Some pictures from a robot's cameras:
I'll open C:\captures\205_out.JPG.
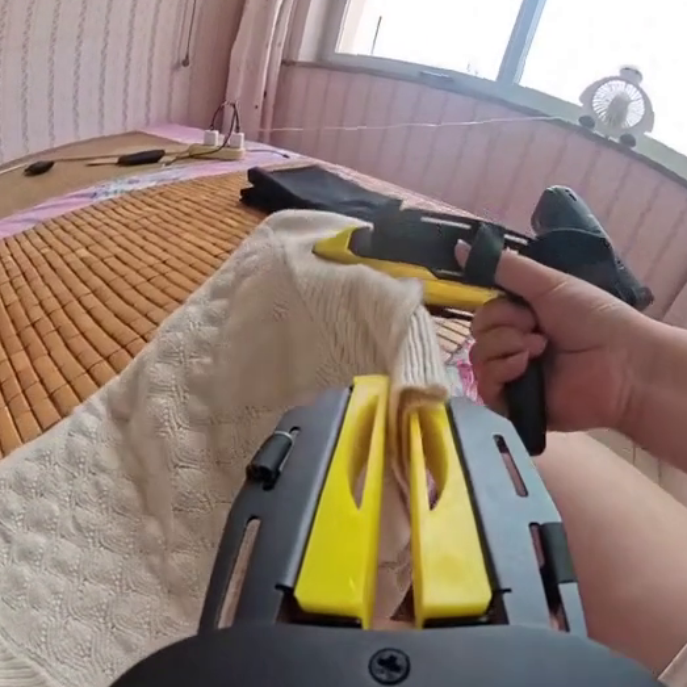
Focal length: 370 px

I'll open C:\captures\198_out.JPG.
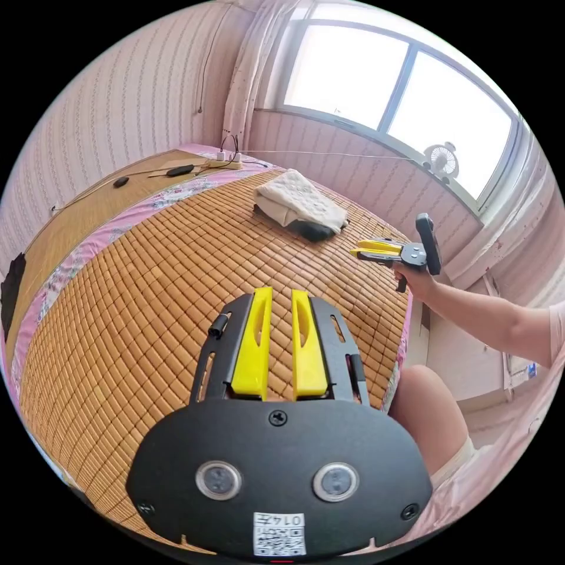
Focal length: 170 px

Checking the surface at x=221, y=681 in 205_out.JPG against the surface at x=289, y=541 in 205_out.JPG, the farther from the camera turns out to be the surface at x=289, y=541 in 205_out.JPG.
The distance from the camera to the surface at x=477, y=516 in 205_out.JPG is 7.0 cm.
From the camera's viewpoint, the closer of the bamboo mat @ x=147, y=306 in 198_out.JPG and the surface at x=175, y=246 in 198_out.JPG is the bamboo mat @ x=147, y=306 in 198_out.JPG.
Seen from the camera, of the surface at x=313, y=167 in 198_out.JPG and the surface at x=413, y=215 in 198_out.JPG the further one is the surface at x=313, y=167 in 198_out.JPG.
